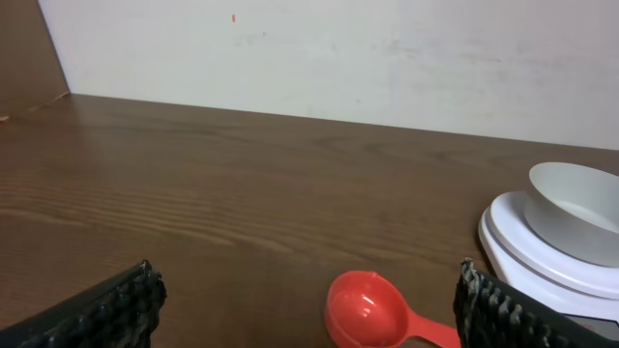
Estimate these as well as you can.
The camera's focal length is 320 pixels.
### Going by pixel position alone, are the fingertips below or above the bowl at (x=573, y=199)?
The fingertips appear below the bowl at (x=573, y=199) in the picture.

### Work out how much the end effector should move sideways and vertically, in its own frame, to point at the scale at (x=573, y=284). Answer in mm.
It's 221 millimeters right and 126 millimeters down.

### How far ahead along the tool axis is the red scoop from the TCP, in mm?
103 millimeters or so.

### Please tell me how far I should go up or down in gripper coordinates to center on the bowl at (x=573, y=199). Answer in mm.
Go 97 millimeters down.

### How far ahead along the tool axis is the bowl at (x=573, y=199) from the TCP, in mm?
215 millimeters or so.

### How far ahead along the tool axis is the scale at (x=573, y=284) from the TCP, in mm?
124 millimeters or so.

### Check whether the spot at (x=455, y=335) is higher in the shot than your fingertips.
No.

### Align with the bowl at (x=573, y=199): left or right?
I'd say right.

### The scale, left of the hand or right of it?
Should be right.

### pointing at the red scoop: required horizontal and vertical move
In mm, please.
You'd go 48 millimeters right and 142 millimeters down.

